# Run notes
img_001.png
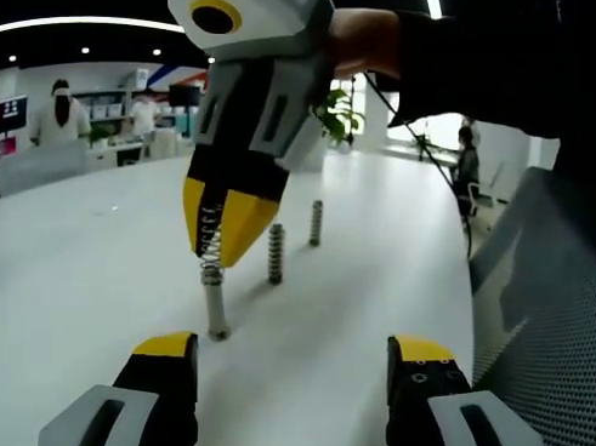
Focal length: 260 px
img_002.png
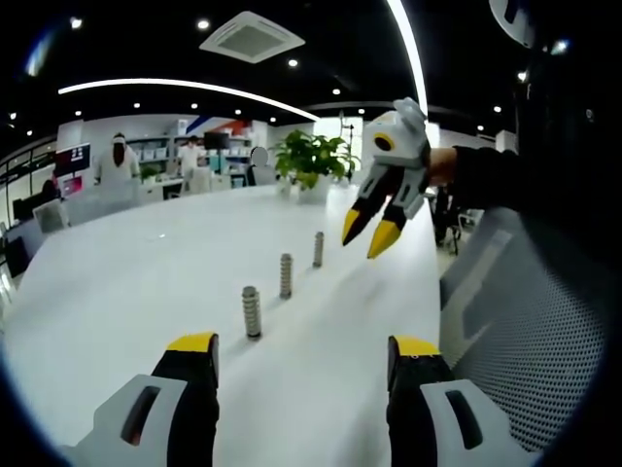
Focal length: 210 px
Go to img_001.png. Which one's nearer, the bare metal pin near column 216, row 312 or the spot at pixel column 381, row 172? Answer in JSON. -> {"estimate": "bare metal pin near column 216, row 312"}
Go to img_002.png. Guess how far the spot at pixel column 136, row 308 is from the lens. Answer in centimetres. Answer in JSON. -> {"estimate_cm": 18.8}
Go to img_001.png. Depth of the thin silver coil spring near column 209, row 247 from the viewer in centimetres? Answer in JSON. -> {"estimate_cm": 15.1}
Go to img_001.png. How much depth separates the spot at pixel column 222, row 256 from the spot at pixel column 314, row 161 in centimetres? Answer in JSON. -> {"estimate_cm": 74.1}
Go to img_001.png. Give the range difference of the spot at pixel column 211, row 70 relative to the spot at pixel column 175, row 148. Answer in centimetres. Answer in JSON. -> {"estimate_cm": -276.8}
